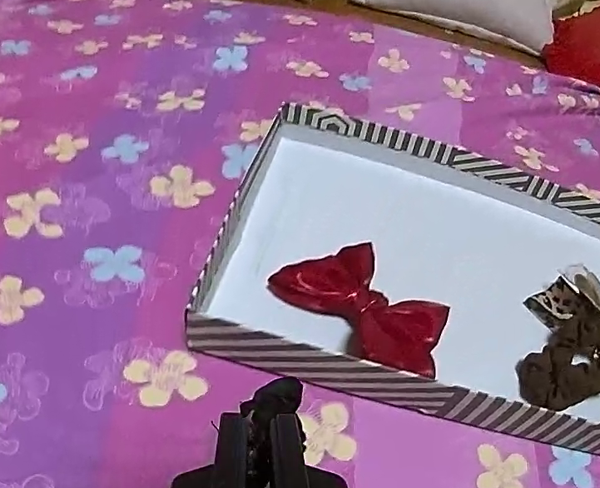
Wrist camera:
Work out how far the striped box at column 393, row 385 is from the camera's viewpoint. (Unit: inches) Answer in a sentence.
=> Looking through the camera, the striped box at column 393, row 385 is about 10.1 in away.
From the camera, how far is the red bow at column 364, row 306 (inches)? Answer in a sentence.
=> The depth at the red bow at column 364, row 306 is 11.5 in.
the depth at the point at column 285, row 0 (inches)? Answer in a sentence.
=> The camera is separated from the point at column 285, row 0 by 32.3 in.
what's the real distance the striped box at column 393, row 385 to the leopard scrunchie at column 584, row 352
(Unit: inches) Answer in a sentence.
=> The direct distance between the striped box at column 393, row 385 and the leopard scrunchie at column 584, row 352 works out to 5.9 in.
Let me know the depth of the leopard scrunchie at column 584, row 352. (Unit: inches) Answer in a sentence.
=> The distance between the lens and the leopard scrunchie at column 584, row 352 is 11.8 in.
